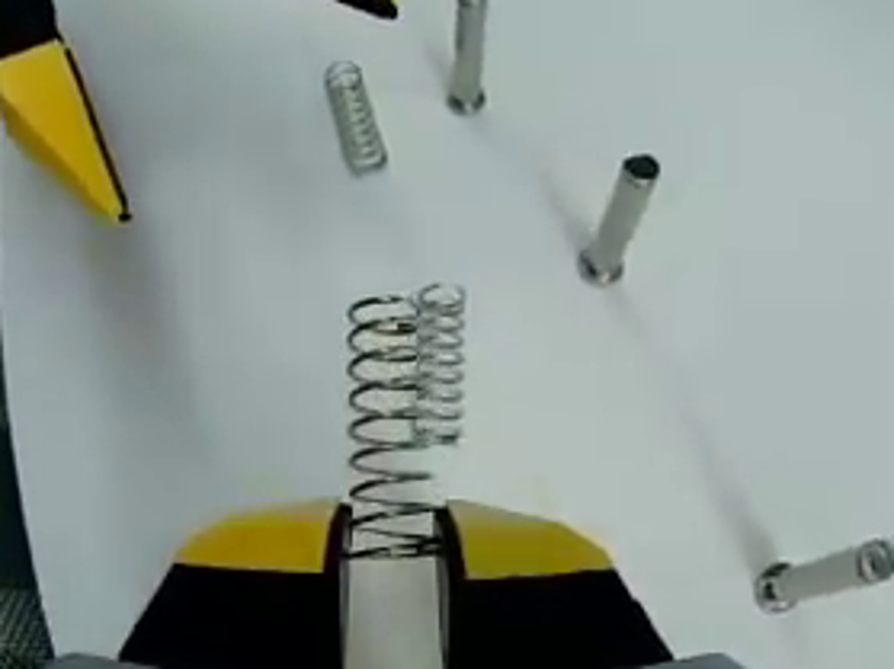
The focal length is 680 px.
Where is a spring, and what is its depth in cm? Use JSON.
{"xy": [408, 344], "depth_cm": 22.6}
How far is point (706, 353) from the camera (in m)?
0.219
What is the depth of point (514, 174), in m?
0.272
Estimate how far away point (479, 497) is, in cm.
19.5
